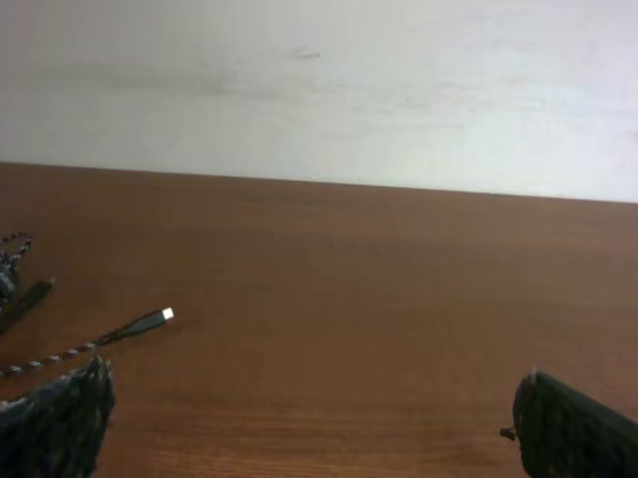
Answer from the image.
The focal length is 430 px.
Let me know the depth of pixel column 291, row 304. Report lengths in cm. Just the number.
38.5
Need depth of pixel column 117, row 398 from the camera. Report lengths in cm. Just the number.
29.1
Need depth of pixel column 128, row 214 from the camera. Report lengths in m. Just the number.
0.512
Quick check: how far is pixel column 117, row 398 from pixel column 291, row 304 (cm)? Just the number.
15.5
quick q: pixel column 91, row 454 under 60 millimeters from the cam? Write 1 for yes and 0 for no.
0
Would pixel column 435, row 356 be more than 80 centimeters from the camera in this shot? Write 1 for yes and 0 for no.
0
